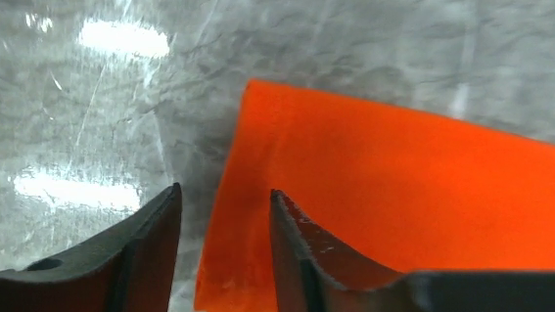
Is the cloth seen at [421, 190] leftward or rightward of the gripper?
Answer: right
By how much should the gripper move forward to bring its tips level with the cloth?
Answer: 11 millimetres
